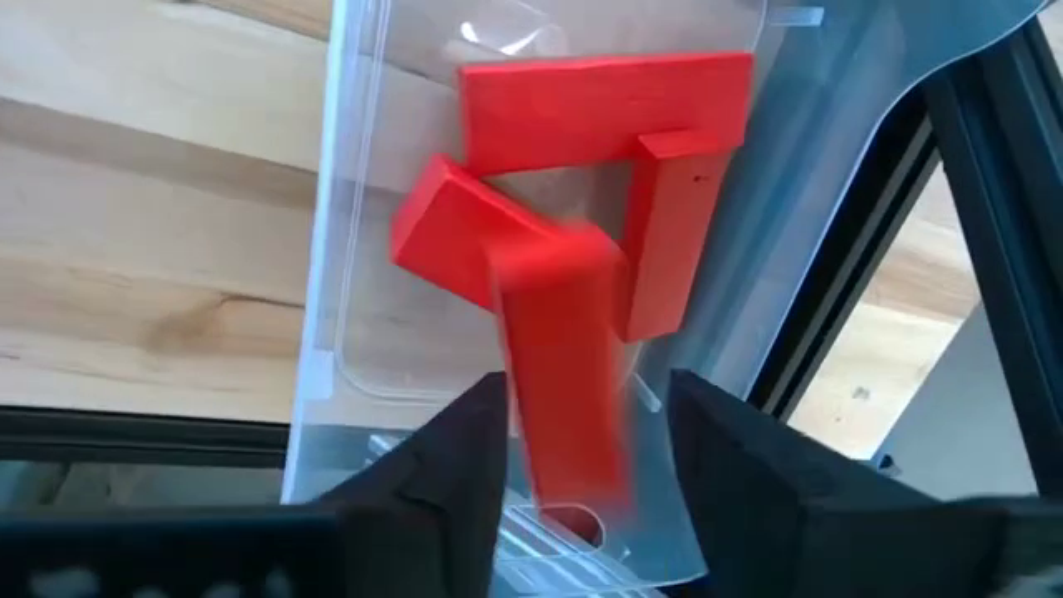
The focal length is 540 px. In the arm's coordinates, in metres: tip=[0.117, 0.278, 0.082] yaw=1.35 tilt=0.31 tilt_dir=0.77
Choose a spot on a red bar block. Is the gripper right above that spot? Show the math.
Red bar block: pixel (676, 180)
Going straight down, the gripper lands at: (552, 318)
Gap right in the image: about 0.050 m
Gap up in the image: about 0.021 m
Image right, in the arm's axes = (cos(yaw), sin(yaw)) = (cos(1.35), sin(1.35)) = (0.219, 0.976)
Image up, in the arm's axes = (-sin(yaw), cos(yaw)) = (-0.976, 0.219)
Move = gap right * image right + gap up * image up = 0.050 * (0.219, 0.976) + 0.021 * (-0.976, 0.219) = (-0.010, 0.053) m
New position = tip + move = (0.117, 0.278) + (-0.010, 0.053) = (0.107, 0.331) m
Distance to move = sqrt((-0.010)^2 + 0.053^2) = 0.054 m
Lined up (within 0.02 m)? 0.054 >= 0.02, so no
